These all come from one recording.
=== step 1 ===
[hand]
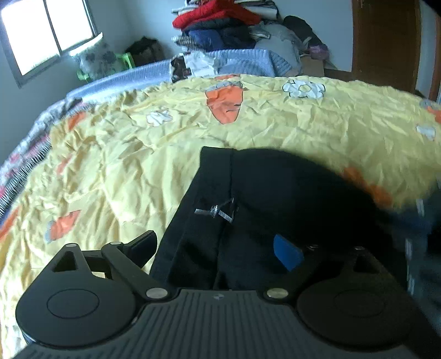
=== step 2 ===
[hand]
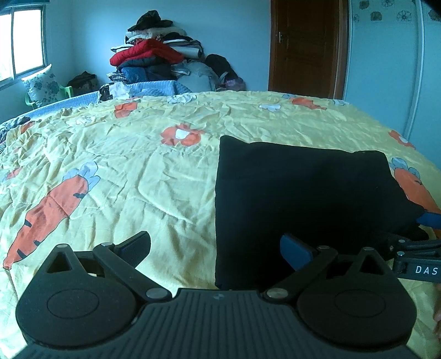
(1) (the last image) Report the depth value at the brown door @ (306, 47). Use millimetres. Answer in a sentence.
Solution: The distance between the lens and the brown door @ (306, 47) is 1917mm.
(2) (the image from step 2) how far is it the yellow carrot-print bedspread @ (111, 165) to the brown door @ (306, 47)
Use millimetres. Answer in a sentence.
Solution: The distance of the yellow carrot-print bedspread @ (111, 165) from the brown door @ (306, 47) is about 2628mm.
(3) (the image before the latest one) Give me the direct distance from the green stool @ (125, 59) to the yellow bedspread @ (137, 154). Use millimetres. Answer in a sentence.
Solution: The straight-line distance between the green stool @ (125, 59) and the yellow bedspread @ (137, 154) is 1995mm.
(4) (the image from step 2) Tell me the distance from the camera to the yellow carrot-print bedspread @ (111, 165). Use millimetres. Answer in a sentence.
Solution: Seen from the camera, the yellow carrot-print bedspread @ (111, 165) lies at a depth of 312mm.
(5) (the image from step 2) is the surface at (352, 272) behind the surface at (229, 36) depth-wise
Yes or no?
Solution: No
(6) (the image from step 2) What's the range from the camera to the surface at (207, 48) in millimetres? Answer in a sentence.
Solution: The surface at (207, 48) lies at roughly 2053mm from the camera.
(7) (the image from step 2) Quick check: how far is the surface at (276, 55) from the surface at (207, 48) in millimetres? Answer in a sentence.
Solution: The straight-line distance between the surface at (276, 55) and the surface at (207, 48) is 833mm.
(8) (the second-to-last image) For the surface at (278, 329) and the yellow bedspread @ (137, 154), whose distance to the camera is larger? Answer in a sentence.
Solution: From the camera's viewpoint, the farther of the surface at (278, 329) and the yellow bedspread @ (137, 154) is the yellow bedspread @ (137, 154).
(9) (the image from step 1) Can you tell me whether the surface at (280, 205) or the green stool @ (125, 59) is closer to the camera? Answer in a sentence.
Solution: Between the surface at (280, 205) and the green stool @ (125, 59), the lens is nearest to the surface at (280, 205).
